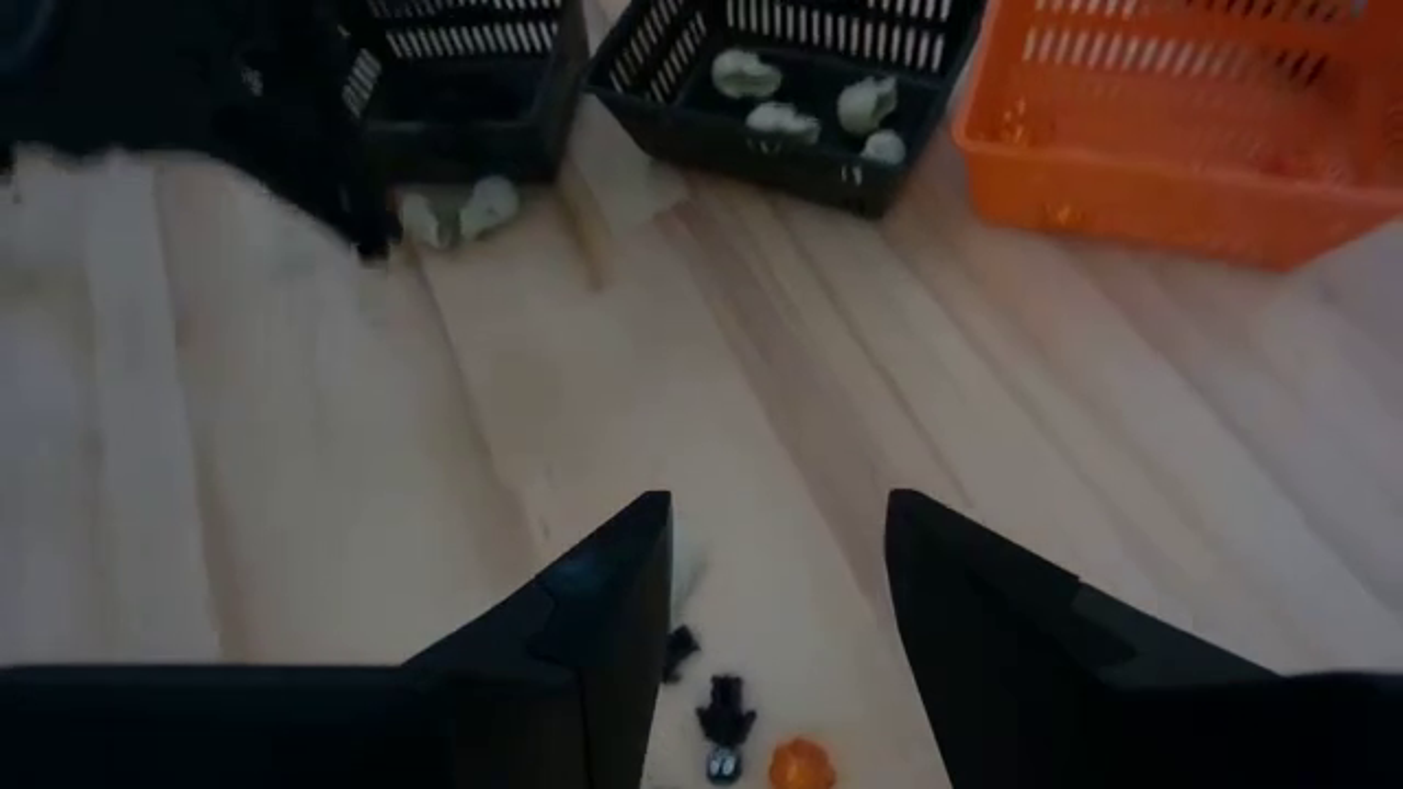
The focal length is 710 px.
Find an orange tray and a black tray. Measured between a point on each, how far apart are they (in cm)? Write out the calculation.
Orange tray: at (1195, 119), depth ≈ 31.1 cm
Black tray: at (790, 90), depth ≈ 35.7 cm
Difference across the image ≈ 17.7 cm
Depth difference = 35.7 - 31.1 = 4.6 cm
Straight-line distance = sqrt(difference across the image^2 + depth difference^2) = sqrt(17.7^2 + 4.6^2) = 18.3 cm
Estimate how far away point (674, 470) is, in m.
0.293
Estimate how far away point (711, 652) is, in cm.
26.3
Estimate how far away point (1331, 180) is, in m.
0.278
